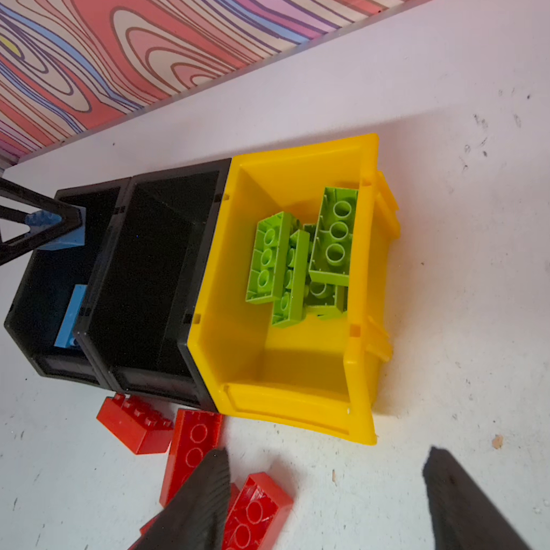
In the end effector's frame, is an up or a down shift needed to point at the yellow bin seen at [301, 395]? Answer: Down.
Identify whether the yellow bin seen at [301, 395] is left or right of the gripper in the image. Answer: Left.
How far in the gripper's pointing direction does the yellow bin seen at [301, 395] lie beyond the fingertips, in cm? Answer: 11.4 centimeters.
